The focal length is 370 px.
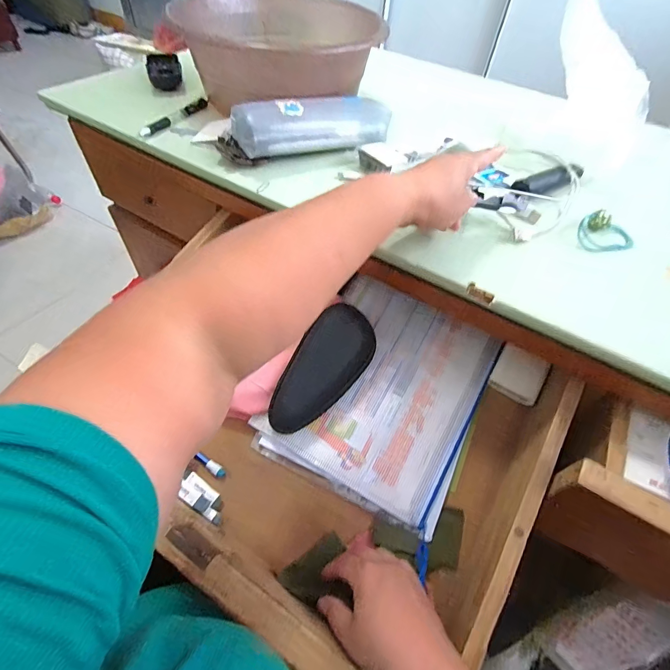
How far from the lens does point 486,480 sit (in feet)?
1.432

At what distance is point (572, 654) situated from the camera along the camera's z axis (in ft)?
1.358

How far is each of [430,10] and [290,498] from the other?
1.931 metres

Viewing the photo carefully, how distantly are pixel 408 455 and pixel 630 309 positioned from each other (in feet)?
0.935

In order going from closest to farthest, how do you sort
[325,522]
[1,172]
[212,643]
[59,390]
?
[59,390] → [212,643] → [325,522] → [1,172]

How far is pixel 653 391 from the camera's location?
0.354 metres

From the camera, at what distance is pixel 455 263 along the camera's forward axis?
1.334 ft

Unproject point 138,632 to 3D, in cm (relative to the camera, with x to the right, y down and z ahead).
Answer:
(-12.3, 18.6, 23.0)

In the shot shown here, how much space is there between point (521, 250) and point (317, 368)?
0.269 meters

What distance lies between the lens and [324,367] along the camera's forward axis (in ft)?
1.489

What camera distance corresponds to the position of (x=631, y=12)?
1232 millimetres

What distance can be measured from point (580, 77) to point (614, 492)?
553mm

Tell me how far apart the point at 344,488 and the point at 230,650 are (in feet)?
0.649

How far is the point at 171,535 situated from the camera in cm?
34.6

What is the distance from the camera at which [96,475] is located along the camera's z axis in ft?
0.531

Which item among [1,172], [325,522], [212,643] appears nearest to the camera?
[212,643]

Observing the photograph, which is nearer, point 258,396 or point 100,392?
point 100,392

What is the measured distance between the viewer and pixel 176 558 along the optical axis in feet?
1.105

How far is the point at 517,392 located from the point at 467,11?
1.711 metres

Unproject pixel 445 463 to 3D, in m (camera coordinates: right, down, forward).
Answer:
(0.130, 0.152, 0.434)

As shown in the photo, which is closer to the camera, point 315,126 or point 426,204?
point 426,204

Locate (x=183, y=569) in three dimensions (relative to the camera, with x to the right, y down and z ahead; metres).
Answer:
(-0.138, 0.212, 0.333)

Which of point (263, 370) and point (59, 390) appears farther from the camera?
point (263, 370)
